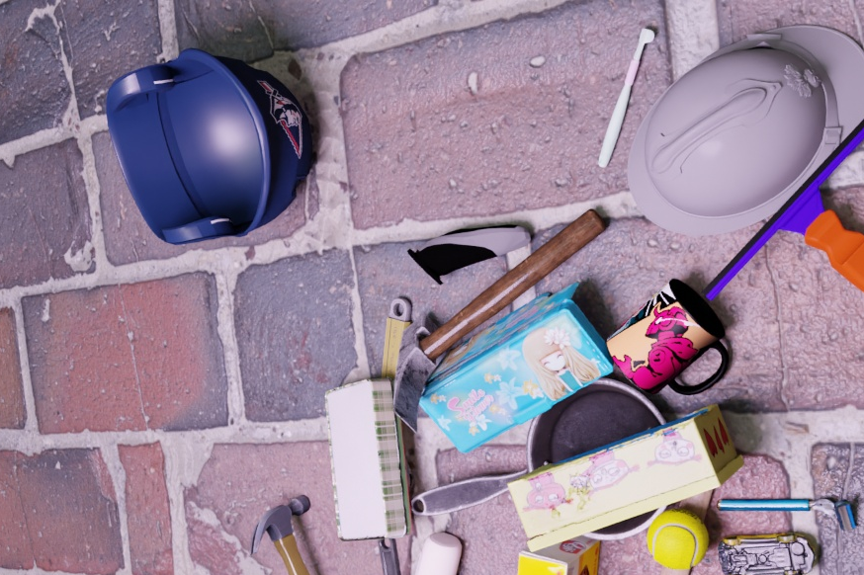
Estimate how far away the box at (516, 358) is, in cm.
107.2
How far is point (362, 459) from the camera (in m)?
1.147
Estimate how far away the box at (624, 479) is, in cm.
95.3
